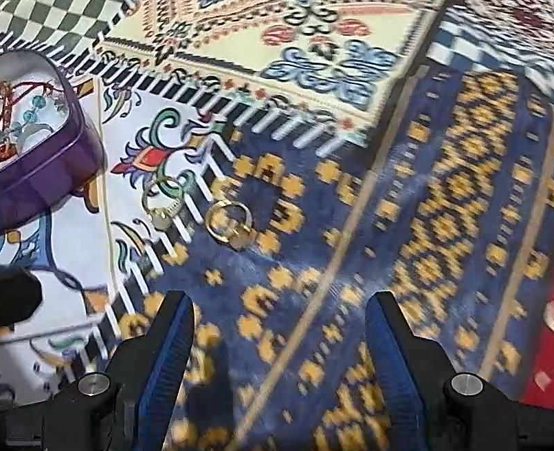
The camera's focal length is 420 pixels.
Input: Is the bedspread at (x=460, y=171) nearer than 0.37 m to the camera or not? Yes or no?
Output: yes
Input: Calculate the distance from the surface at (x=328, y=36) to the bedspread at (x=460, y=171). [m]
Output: 0.094 m
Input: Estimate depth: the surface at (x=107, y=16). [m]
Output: 0.231 m
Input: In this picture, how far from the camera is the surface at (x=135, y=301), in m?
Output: 0.160 m
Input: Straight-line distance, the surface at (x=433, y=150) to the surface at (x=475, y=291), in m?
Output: 0.059 m
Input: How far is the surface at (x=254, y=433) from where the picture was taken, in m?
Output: 0.135 m
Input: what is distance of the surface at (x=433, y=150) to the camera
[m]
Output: 0.163 m
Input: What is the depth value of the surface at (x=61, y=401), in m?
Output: 0.071 m
